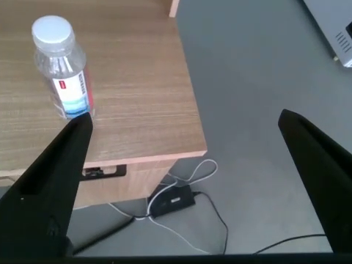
Between the surface at (259, 171) and the surface at (248, 77), how much farther out is the latter? In metres, please.
Answer: 0.28
Checking: how far is the surface at (237, 143) from my camera right now? In metres, please.
Answer: 1.38
Between the surface at (221, 115) and the surface at (268, 218), which is further from where the shot was taken?
Answer: surface at (221, 115)
How far does the camera sit from the surface at (224, 94)? In metres, please.
Answer: 1.50
